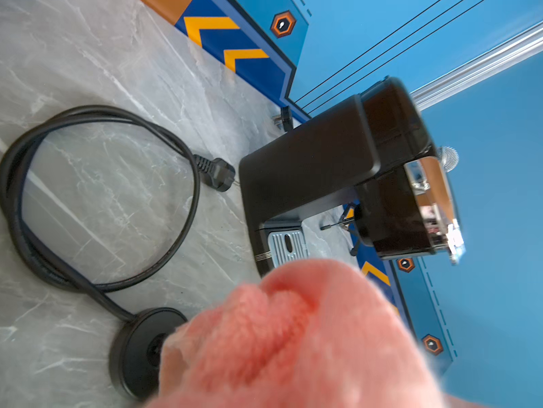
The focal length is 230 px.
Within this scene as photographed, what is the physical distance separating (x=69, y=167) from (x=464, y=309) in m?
0.80

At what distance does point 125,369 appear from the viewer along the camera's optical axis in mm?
163

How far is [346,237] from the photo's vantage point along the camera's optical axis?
0.65m

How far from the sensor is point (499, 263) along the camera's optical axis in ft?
1.79

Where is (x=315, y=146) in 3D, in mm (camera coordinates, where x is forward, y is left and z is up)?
(283, -55, 67)

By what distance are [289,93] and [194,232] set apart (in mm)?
440

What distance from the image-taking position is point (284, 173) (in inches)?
12.15

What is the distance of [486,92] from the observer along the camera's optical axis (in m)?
0.59

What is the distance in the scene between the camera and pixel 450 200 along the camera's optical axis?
0.21 meters

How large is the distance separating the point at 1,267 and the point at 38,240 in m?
0.02

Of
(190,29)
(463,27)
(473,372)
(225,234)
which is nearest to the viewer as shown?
(225,234)

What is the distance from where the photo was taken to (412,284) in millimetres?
644

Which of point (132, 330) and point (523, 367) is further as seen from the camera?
point (523, 367)

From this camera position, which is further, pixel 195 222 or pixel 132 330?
pixel 195 222

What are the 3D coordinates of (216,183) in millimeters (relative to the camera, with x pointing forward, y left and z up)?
(282, 68, 24)

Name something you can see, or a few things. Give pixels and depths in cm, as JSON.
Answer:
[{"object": "bunched pink cloth", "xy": [287, 335], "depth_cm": 6.9}]

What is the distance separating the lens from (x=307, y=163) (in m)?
0.29

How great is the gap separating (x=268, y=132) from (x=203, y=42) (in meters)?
0.19
